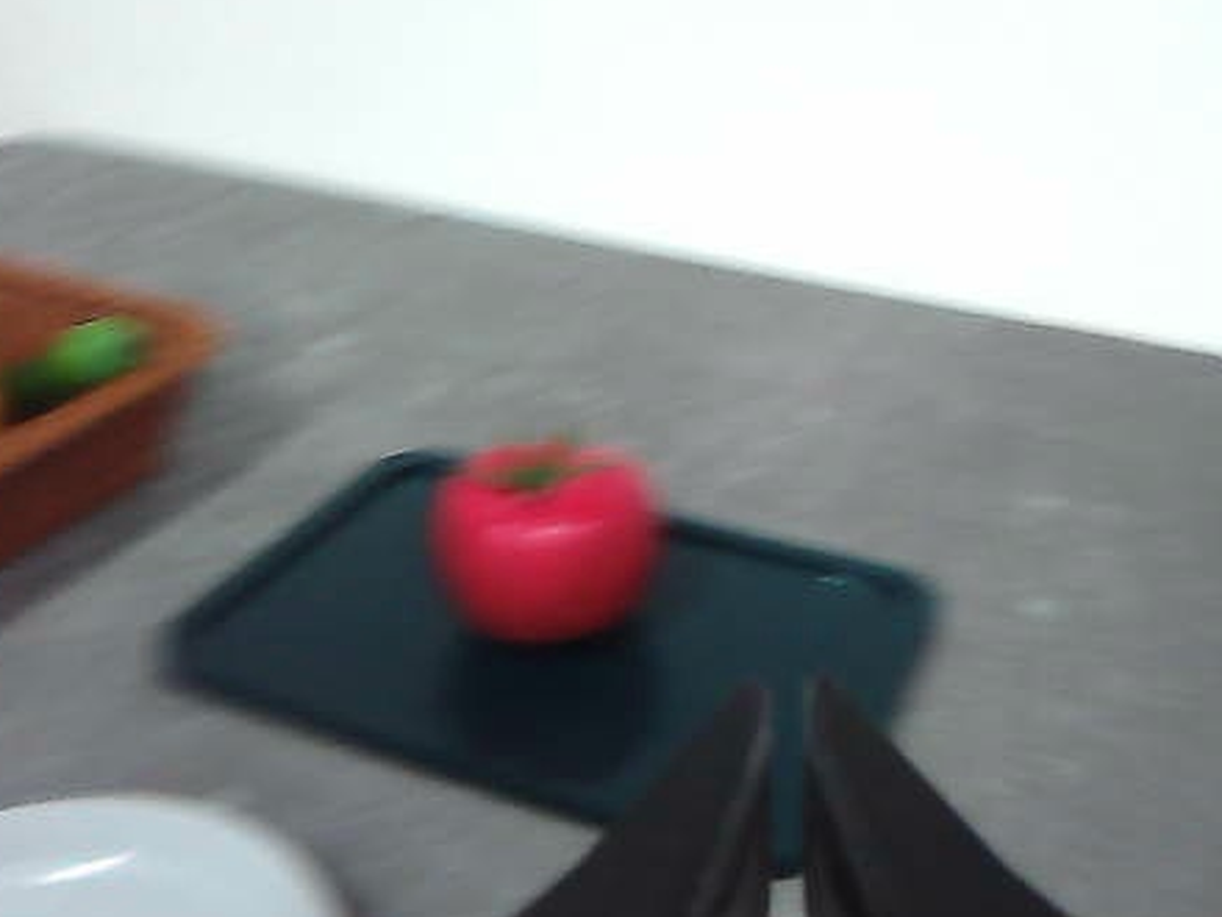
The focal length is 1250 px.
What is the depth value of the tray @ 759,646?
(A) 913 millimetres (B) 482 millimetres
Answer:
(B) 482 millimetres
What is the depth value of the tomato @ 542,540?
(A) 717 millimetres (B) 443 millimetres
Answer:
(B) 443 millimetres
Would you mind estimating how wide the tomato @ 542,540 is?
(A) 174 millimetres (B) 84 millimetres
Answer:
(B) 84 millimetres
